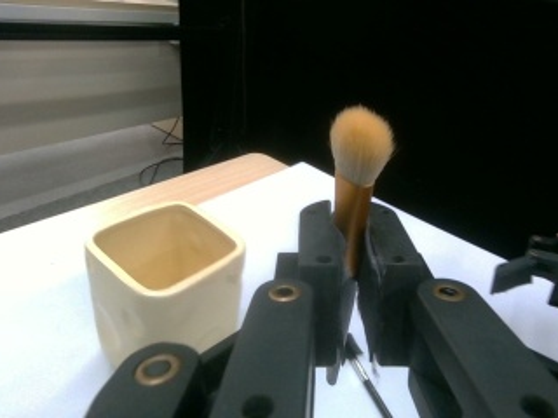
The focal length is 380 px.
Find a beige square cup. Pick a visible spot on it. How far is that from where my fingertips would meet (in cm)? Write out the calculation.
Where the fingertips would meet: at (341, 234), depth ≈ 11.4 cm
Beige square cup: at (163, 256), depth ≈ 30.4 cm
Forward = object depth − fingertip depth = 30.4 − 11.4 = 19.0 cm
Right of the fingertips ≈ -12.7 cm
Down from the fingertips ≈ 3.1 cm
Straight-line distance = √(forward² + right² + down²) = √(19.0² + (-12.7)² + 3.1²) = 23.1 cm
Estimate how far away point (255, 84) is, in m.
1.380
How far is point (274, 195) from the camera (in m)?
0.542
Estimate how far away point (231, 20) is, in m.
1.276
